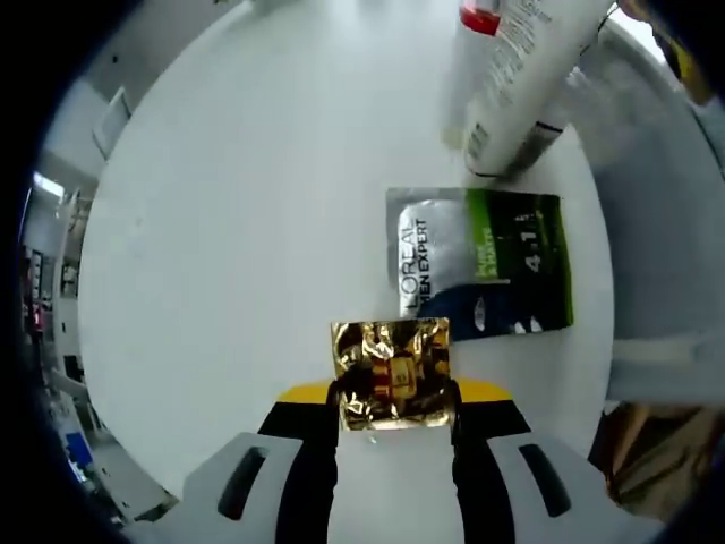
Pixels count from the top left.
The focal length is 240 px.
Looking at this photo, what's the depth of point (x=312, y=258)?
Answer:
0.180m
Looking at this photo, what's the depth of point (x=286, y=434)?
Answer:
0.063m
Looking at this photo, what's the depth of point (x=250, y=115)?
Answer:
0.208m
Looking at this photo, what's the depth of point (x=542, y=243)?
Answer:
0.167m
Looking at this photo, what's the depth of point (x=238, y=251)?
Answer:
0.186m
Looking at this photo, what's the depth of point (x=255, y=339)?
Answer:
0.176m
